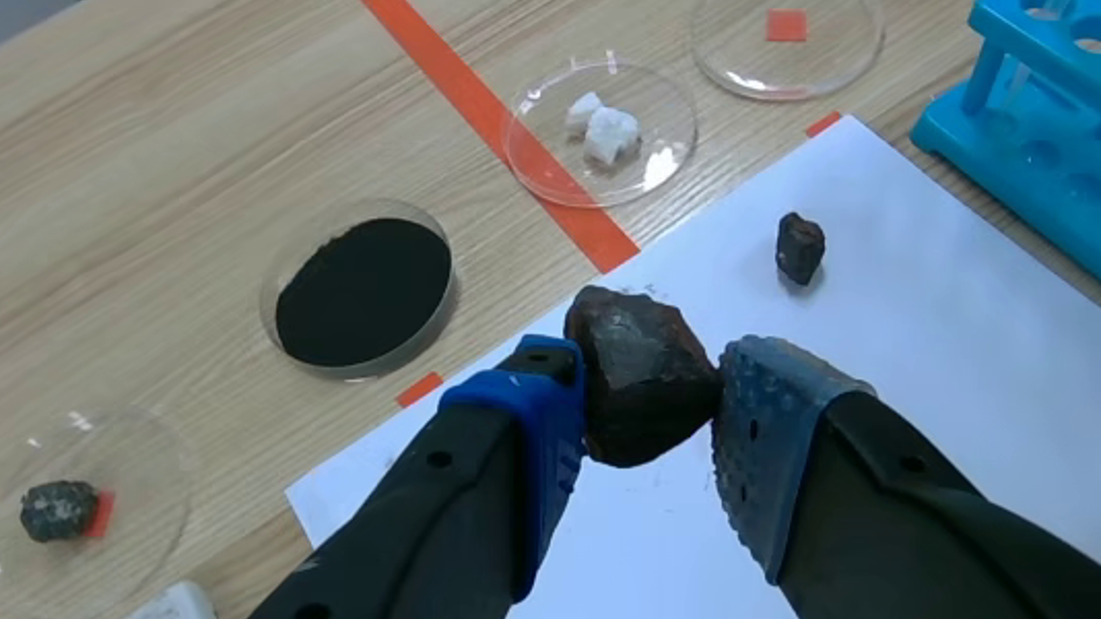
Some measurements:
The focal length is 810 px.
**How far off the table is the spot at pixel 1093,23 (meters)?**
It's 0.070 m up.

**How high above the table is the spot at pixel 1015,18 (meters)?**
Its height is 0.074 m.

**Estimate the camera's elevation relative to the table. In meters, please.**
It's 0.289 m up.

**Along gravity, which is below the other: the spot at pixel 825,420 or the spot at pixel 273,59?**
It's the spot at pixel 273,59.

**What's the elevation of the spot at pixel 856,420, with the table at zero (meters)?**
It's 0.186 m up.

